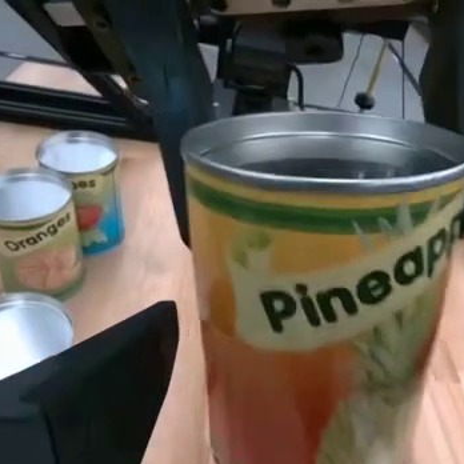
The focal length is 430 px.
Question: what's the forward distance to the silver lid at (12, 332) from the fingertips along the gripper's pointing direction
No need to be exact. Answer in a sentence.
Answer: The forward offset of the silver lid at (12, 332) from the gripper's fingertips along the gripper's pointing direction is 5in.

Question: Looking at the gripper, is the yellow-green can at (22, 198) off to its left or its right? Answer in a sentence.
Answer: With respect to the fingers, the yellow-green can at (22, 198) is located on the left.

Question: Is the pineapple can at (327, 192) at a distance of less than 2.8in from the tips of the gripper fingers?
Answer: Yep.

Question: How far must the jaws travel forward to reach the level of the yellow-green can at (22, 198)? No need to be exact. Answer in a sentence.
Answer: The along-axis distance from the fingertips to the yellow-green can at (22, 198) works out to 9in.

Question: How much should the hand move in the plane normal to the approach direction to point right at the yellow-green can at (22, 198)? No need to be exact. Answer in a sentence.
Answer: The sideways and vertical offset from the gripper's axis to the yellow-green can at (22, 198) is 8in left and 1in down.

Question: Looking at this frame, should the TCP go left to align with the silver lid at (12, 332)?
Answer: Yep.

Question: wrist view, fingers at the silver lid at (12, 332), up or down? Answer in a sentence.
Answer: Per the wrist feed, pointing the jaws at the silver lid at (12, 332) needs a move down.

